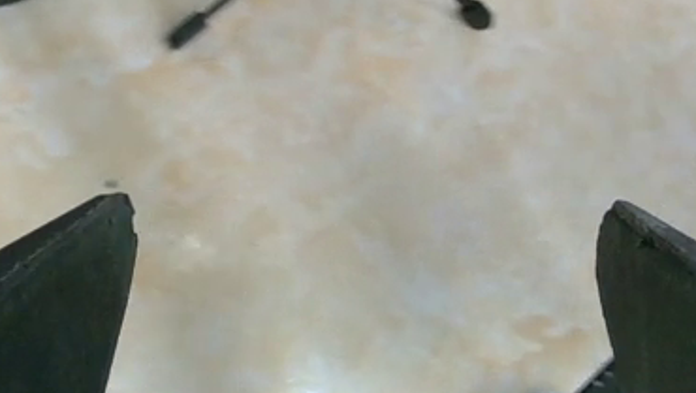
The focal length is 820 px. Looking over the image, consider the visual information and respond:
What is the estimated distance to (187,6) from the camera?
406 mm

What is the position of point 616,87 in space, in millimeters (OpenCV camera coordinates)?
(178, -73, 533)

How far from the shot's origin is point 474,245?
17.79 inches

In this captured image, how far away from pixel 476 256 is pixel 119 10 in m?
0.228

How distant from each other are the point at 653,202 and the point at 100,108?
0.346m

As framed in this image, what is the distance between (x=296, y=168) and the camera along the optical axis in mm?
413

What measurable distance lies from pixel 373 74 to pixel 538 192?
0.123 meters

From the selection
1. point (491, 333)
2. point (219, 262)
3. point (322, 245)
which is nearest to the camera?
point (219, 262)

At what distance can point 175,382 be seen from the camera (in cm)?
36.2

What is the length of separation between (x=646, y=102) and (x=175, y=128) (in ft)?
1.061

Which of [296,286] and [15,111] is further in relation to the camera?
[296,286]

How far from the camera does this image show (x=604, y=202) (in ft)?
1.649

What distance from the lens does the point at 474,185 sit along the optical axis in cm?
46.1

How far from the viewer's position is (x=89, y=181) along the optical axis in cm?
36.5

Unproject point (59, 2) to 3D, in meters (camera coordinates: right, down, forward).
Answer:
(-0.136, -0.091, 0.377)

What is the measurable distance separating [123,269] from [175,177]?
0.242 metres

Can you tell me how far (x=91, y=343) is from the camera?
0.131m

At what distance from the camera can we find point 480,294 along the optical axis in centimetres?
44.6

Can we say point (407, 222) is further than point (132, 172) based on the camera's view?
Yes

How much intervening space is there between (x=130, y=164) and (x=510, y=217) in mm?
215

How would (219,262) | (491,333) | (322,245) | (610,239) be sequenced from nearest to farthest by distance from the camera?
(610,239)
(219,262)
(322,245)
(491,333)

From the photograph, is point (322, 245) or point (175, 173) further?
point (322, 245)

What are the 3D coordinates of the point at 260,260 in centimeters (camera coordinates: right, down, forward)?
(-4.2, 3.0, 39.3)
